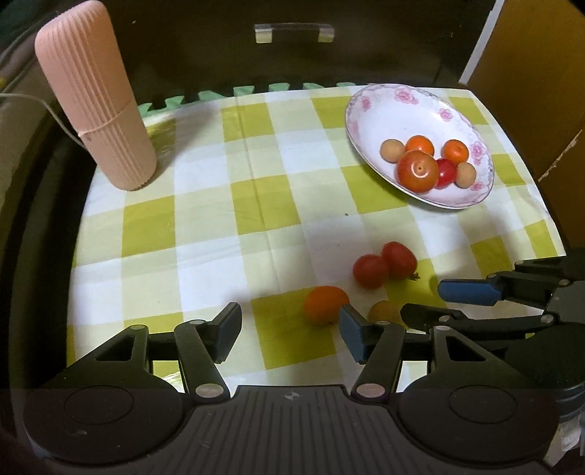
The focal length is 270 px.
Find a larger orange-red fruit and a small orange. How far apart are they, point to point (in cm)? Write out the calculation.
Larger orange-red fruit: pixel (417, 168), depth ~ 21.8 cm
Small orange: pixel (324, 302), depth ~ 18.7 cm
Offset across the image ~ 14.0 cm
Depth offset = 21.8 - 18.7 = 3.1 cm
Straight-line distance = sqrt(offset across the image**2 + depth offset**2) = sqrt(14.0**2 + 3.1**2) = 14.3 cm
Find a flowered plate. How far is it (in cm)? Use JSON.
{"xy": [380, 113], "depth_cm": 28.5}
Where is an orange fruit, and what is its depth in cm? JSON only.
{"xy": [417, 142], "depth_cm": 24.3}
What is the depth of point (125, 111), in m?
0.167
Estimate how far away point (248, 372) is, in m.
0.187
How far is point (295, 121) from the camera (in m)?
0.287
